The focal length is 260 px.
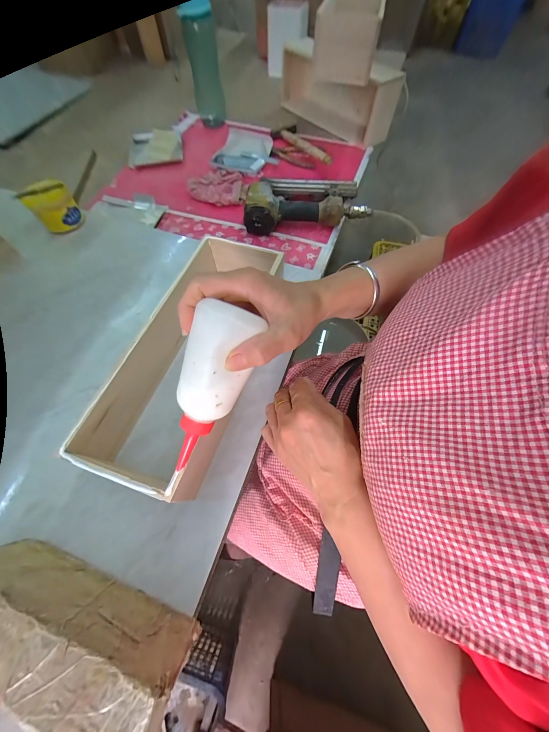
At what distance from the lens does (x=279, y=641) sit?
0.772 m

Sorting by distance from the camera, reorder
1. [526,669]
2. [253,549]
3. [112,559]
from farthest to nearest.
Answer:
[253,549] → [112,559] → [526,669]

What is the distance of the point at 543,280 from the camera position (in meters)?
0.148

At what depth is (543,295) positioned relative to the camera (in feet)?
0.481

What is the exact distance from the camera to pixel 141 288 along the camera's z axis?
0.453m

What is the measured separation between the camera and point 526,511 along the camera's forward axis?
0.398ft

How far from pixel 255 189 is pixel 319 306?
1.333ft

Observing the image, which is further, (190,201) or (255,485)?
(190,201)

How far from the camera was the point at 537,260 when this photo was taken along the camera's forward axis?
155mm

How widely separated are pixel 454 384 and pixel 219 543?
29.2cm

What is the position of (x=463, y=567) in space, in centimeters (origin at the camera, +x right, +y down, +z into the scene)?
(9.8, 10.5, 13.5)

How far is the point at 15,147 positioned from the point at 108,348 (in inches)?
30.14

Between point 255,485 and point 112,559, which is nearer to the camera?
point 112,559

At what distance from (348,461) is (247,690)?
0.925 metres

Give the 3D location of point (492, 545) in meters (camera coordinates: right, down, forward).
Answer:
(0.105, 0.086, 0.125)

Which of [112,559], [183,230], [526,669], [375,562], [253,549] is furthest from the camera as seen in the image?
[183,230]

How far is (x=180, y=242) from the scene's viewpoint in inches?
19.56

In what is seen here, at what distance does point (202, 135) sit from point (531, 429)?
3.375ft

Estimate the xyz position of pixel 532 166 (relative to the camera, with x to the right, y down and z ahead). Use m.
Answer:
(0.200, -0.155, 0.202)

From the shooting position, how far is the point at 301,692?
2.263ft

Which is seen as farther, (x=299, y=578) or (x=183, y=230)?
(x=183, y=230)

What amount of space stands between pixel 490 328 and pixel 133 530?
0.386m

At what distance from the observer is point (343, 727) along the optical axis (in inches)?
24.76
